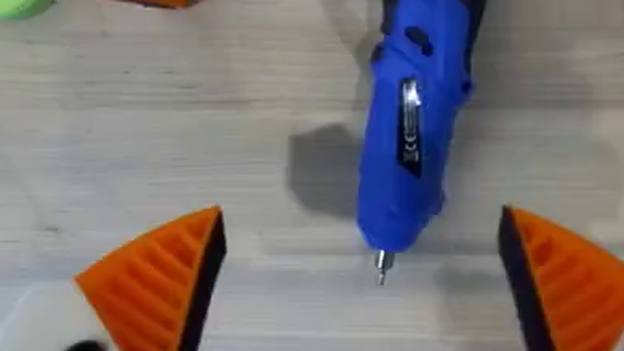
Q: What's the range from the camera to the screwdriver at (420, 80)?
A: Around 29.2 cm
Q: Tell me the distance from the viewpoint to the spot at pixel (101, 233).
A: Around 38.0 cm
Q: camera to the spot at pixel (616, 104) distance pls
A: Around 32.2 cm
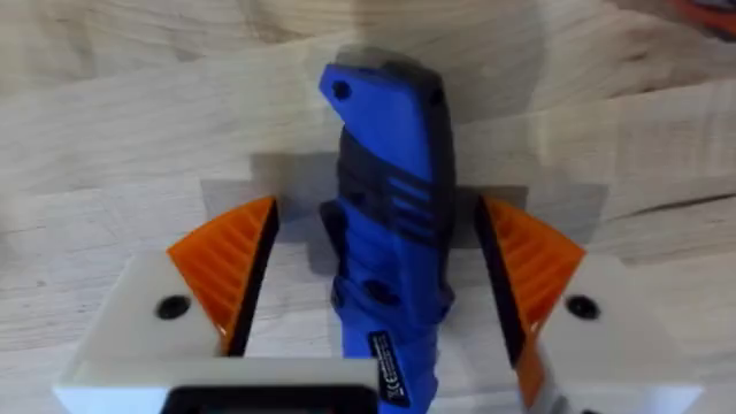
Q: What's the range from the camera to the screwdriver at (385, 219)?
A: Around 16.1 cm
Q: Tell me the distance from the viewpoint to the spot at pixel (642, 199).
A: Around 20.1 cm
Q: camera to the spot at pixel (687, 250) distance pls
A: Around 21.5 cm
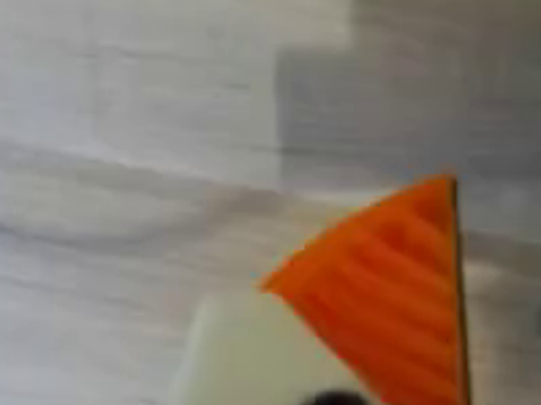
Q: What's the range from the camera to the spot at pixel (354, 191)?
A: Around 22.6 cm
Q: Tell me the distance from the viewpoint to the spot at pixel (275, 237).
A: Around 23.7 cm
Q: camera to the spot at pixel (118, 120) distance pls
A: Around 22.6 cm
